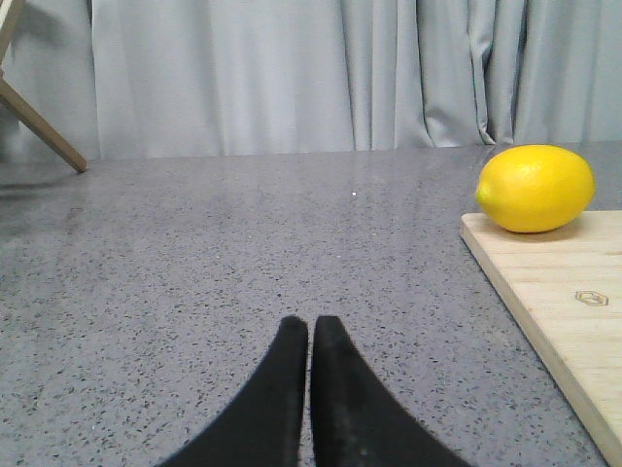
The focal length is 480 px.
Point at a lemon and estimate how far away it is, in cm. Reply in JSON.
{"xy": [535, 187], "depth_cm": 33.3}
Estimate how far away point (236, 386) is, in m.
0.25
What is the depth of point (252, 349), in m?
0.27
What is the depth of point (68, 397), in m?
0.25
